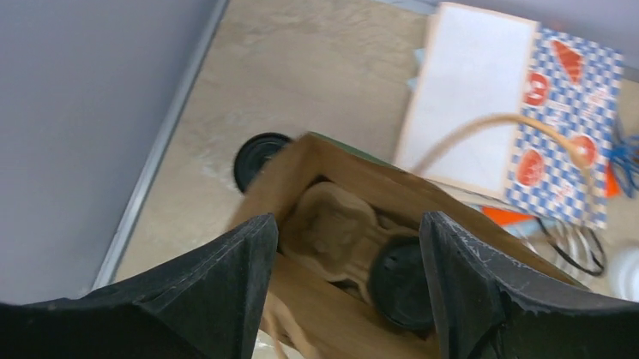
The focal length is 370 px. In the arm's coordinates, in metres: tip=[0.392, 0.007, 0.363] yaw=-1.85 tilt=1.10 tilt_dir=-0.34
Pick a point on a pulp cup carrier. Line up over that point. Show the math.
Pulp cup carrier: pixel (330, 226)
Where the gripper would land: (333, 243)
Gap right in the picture: about -0.005 m
Gap up in the picture: about 0.020 m
Picture right, in the arm's axes = (cos(yaw), sin(yaw)) = (cos(-1.85), sin(-1.85)) = (-0.276, -0.961)
Picture up, in the arm's axes = (-sin(yaw), cos(yaw)) = (0.961, -0.276)
Move = gap right * picture right + gap up * picture up = -0.005 * (-0.276, -0.961) + 0.020 * (0.961, -0.276) = (0.021, -0.001) m
Target = tip + move = (0.392, 0.007) + (0.021, -0.001) = (0.413, 0.006) m
Distance to move = sqrt(0.021^2 + (-0.001)^2) = 0.021 m
Already lined up (within 0.02 m)? 0.021 >= 0.02, so no
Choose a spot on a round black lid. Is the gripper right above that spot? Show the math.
Round black lid: pixel (401, 284)
Where the gripper would land: (333, 243)
Gap right in the picture: about 0.063 m
Gap up in the picture: about -0.040 m
Picture right, in the arm's axes = (cos(yaw), sin(yaw)) = (cos(-1.85), sin(-1.85)) = (-0.276, -0.961)
Picture up, in the arm's axes = (-sin(yaw), cos(yaw)) = (0.961, -0.276)
Move = gap right * picture right + gap up * picture up = 0.063 * (-0.276, -0.961) + (-0.040) * (0.961, -0.276) = (-0.056, -0.050) m
Target = tip + move = (0.392, 0.007) + (-0.056, -0.050) = (0.336, -0.043) m
Distance to move = sqrt((-0.056)^2 + (-0.050)^2) = 0.075 m
Lined up (within 0.02 m)? 0.075 >= 0.02, so no
